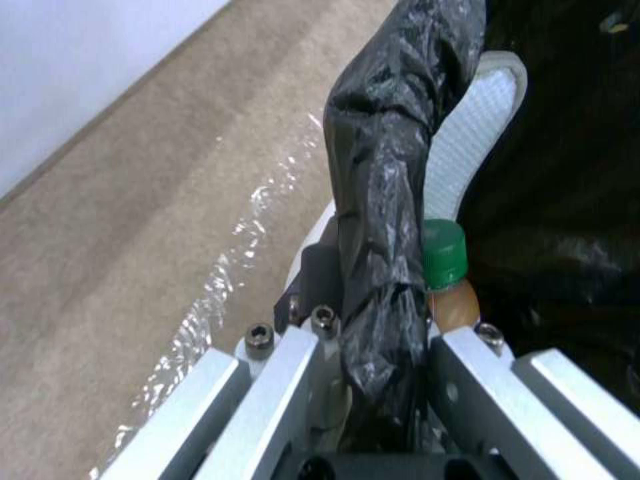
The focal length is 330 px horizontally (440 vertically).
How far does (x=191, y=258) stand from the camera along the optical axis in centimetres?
42.4

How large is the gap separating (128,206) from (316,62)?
1.243ft

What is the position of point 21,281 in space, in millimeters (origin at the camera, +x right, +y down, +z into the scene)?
(-337, 36, 365)

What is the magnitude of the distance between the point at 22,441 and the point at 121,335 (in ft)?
0.352

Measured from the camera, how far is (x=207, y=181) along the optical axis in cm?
46.9

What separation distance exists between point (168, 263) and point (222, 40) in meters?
0.325

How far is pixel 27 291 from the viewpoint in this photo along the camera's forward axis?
1.191 feet

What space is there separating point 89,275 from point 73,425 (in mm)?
126

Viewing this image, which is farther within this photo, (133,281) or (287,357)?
(133,281)

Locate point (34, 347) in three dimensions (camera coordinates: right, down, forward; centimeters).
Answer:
(-30.7, 8.7, 34.7)

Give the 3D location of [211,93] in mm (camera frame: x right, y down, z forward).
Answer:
(-174, -178, 525)

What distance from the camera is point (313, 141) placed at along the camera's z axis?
545mm

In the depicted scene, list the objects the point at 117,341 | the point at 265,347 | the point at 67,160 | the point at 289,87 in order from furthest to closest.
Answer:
the point at 289,87, the point at 67,160, the point at 117,341, the point at 265,347

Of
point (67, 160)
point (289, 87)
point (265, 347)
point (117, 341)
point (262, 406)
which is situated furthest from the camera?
point (289, 87)

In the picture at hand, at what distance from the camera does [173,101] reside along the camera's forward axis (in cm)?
49.9

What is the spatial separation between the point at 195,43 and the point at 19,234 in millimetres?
329

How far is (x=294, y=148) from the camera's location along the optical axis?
530mm

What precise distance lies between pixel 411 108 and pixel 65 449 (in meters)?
0.407

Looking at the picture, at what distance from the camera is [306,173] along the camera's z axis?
519 mm

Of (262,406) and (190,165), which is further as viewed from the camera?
(190,165)

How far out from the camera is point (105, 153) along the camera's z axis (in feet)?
1.451

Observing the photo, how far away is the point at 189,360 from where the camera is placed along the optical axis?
15.06 inches

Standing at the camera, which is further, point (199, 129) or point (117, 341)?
point (199, 129)
